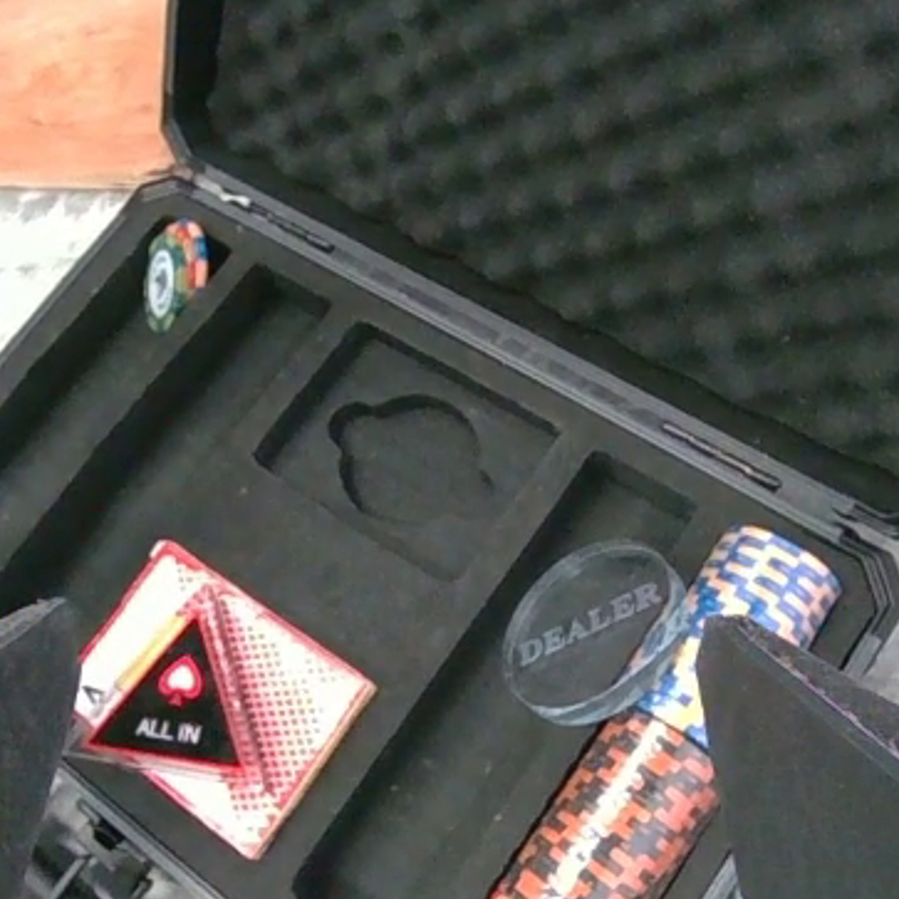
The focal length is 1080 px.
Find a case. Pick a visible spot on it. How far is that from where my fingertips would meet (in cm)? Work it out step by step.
Where the fingertips would meet: pixel (381, 635), depth ≈ 14.9 cm
Case: pixel (669, 189), depth ≈ 34.9 cm
Ahead = object depth - fingertip depth = 34.9 - 14.9 = 20.0 cm
Right of the fingertips ≈ 8.6 cm
Down from the fingertips ≈ -12.0 cm
Total distance = √(ahead² + right² + down²) = √(20.0² + 8.6² + (-12.0)²) = 24.9 cm
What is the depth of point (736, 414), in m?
0.36
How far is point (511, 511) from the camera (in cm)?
36.2
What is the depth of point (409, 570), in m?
0.36
